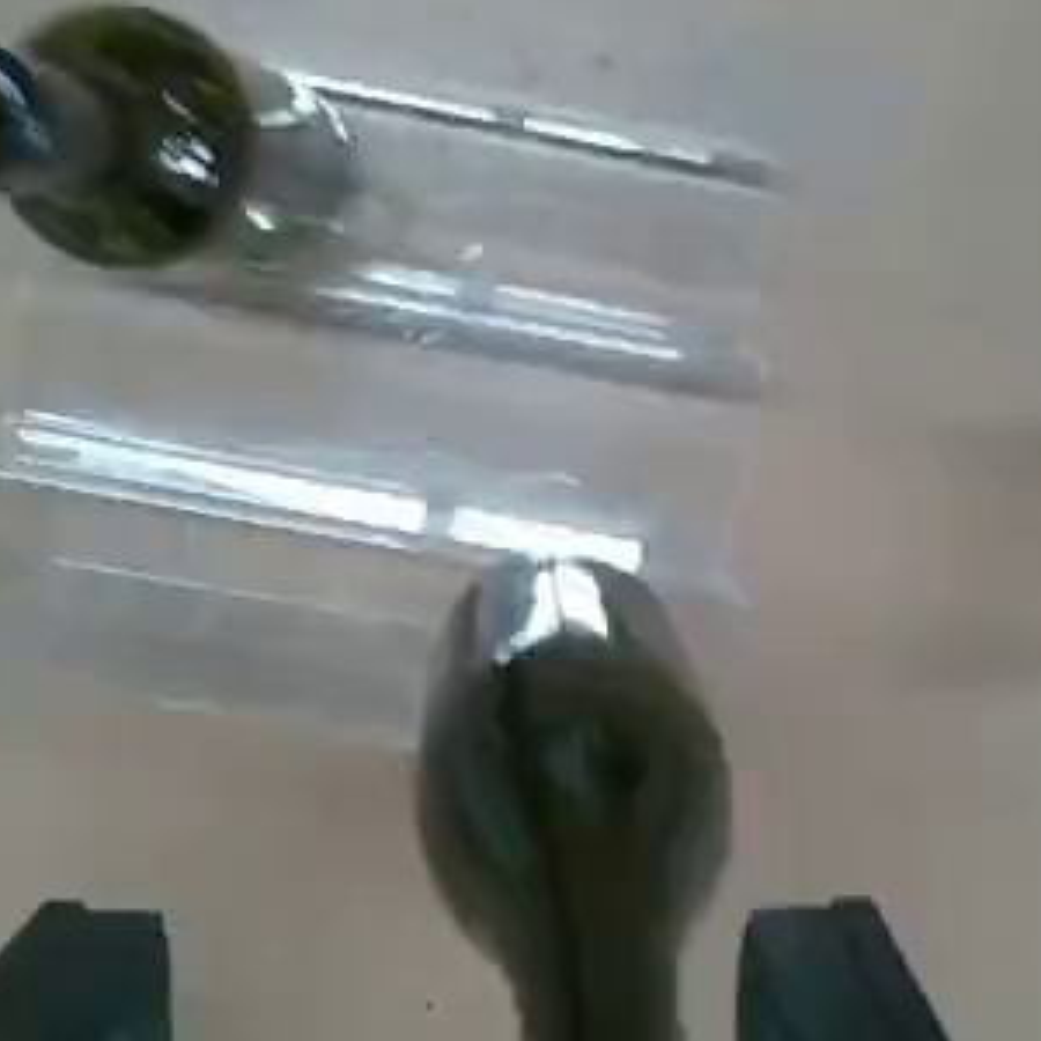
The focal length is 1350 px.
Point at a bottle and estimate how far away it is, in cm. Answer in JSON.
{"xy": [140, 147], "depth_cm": 32.9}
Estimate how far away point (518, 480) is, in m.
0.615
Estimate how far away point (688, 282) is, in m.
0.603
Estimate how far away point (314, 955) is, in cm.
65.2
